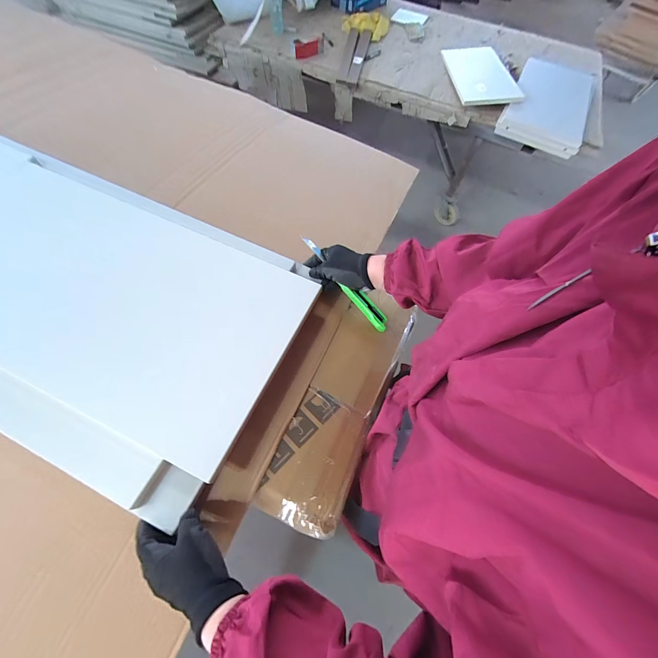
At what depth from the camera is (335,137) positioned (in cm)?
88.5

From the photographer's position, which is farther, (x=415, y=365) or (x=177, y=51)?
(x=177, y=51)

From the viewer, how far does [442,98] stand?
1266mm

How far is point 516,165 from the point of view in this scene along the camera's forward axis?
1834mm

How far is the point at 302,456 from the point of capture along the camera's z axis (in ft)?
1.406

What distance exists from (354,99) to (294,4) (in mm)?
614

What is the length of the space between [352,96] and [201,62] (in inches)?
41.69

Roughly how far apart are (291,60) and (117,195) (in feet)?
4.240

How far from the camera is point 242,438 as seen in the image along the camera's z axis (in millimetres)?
431

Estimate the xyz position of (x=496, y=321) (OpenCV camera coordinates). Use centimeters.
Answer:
(12.0, -0.5, 20.8)

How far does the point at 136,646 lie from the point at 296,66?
1900 millimetres

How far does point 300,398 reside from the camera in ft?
1.526

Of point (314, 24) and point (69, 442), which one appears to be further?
point (314, 24)

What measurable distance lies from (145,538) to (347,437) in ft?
0.915

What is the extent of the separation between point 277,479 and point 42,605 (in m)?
0.329

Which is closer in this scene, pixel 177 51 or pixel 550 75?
pixel 550 75

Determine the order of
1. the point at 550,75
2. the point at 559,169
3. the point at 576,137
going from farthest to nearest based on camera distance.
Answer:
the point at 559,169 > the point at 550,75 > the point at 576,137

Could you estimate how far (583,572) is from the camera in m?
0.107

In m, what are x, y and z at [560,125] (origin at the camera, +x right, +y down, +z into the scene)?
(0.923, -0.811, 1.160)

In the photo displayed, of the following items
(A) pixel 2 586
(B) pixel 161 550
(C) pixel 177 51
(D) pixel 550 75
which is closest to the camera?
(B) pixel 161 550

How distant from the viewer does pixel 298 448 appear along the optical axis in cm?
43.3

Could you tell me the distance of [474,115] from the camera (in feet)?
4.045

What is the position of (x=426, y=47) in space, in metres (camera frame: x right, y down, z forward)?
(0.474, -1.369, 1.416)
